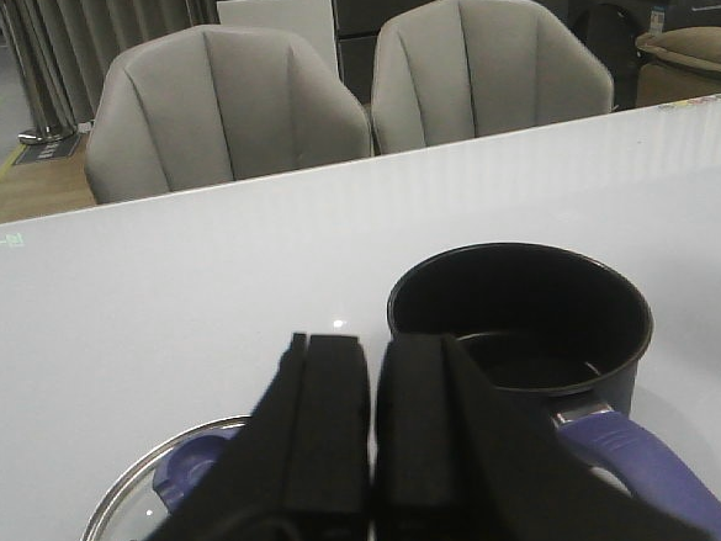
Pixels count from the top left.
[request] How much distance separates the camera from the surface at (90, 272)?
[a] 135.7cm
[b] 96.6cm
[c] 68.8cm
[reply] [c] 68.8cm
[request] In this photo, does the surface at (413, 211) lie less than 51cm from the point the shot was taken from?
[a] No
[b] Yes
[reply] [a] No
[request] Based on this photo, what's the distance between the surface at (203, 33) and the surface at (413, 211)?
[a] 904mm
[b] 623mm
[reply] [b] 623mm
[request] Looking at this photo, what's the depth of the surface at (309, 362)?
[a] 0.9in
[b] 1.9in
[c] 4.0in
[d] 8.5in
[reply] [c] 4.0in
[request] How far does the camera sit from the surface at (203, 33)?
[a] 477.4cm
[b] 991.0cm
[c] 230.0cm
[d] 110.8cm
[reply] [d] 110.8cm
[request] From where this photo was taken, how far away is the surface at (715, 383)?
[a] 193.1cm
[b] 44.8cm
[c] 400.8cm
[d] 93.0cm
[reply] [b] 44.8cm
